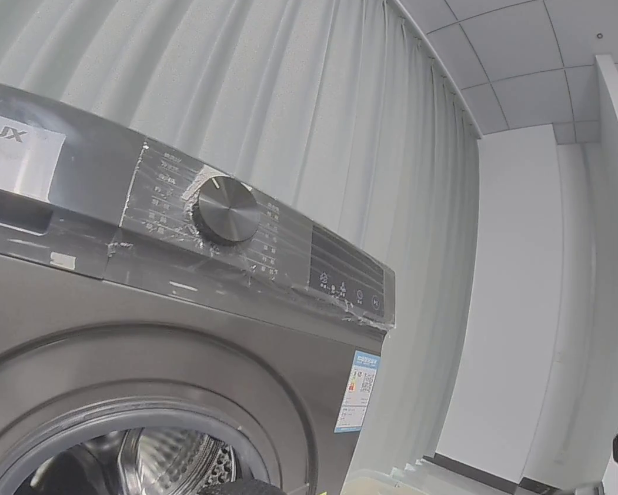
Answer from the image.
Please estimate how far pixel (507, 418) lies from pixel (198, 399). Use cm. Return JSON. Answer: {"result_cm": 248.7}
Pixel (82, 281) — depth in cm? Return JSON. Answer: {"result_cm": 17.3}
what is distance of pixel (32, 177) to the camera
Use cm. Return JSON. Answer: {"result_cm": 15.2}
How far does pixel (464, 80) sit from pixel (183, 295) in cm? Return JSON. Answer: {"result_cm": 295.1}
Range to pixel (183, 295) in cm? Return JSON. Answer: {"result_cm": 22.6}
Based on this photo, what's the distance between pixel (36, 225) and pixel (32, 177) in cm? Return JSON. Answer: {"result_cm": 3.3}
How far is pixel (507, 418) from me, looking through this camera in cm? Return JSON. Answer: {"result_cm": 185.3}
